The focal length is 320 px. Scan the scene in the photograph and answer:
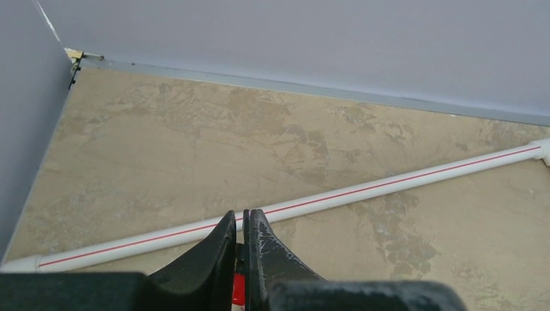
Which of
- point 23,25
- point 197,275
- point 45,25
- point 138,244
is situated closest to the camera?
point 197,275

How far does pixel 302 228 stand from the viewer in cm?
48.9

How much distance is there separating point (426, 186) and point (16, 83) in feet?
2.16

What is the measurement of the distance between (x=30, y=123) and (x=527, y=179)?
2.757 feet

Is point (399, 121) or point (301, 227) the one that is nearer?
point (301, 227)

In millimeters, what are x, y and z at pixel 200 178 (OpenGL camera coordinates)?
(-117, -36, -500)

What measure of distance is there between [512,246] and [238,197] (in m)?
0.45

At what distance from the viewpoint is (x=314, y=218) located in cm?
49.9

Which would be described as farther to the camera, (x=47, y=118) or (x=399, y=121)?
(x=399, y=121)

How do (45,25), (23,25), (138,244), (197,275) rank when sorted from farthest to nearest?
(45,25)
(23,25)
(138,244)
(197,275)

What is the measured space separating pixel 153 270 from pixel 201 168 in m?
0.16

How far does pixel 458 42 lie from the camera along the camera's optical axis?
51.6 cm

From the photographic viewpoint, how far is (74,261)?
0.40m

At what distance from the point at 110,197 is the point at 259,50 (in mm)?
337

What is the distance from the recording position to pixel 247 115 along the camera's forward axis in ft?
1.84

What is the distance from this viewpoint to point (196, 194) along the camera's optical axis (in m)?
0.49

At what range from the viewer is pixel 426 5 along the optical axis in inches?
18.21

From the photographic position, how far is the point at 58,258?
398 millimetres

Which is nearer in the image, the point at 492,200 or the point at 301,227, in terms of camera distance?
the point at 301,227

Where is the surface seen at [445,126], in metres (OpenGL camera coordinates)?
(0.316, 0.054, -0.611)

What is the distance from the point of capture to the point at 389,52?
54.4cm

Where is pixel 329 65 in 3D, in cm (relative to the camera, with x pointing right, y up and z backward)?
(9.5, 15.8, -57.7)

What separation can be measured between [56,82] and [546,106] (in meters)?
0.91
